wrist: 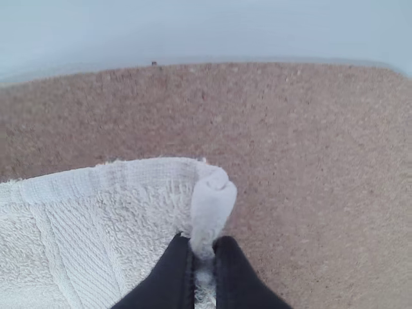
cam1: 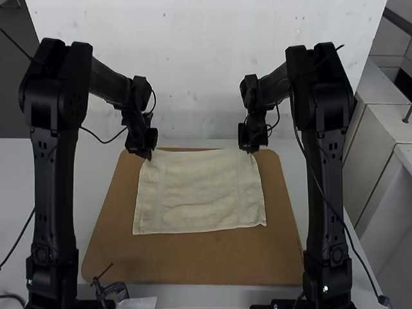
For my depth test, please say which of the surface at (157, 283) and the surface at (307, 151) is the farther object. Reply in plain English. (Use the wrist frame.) Of the surface at (157, 283) and the surface at (307, 151), the one with the larger depth is the surface at (307, 151).
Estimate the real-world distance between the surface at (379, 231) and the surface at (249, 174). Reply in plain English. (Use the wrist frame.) The actual distance between the surface at (379, 231) and the surface at (249, 174) is close to 72 millimetres.
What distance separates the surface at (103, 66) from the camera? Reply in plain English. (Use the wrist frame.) The range from the camera to the surface at (103, 66) is 144 millimetres.
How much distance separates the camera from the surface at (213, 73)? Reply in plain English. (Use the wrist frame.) Judging by eye, the surface at (213, 73) is 145 millimetres from the camera.
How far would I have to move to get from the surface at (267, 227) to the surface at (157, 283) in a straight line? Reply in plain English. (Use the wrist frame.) A string stretched from the surface at (267, 227) to the surface at (157, 283) would measure 95 millimetres.
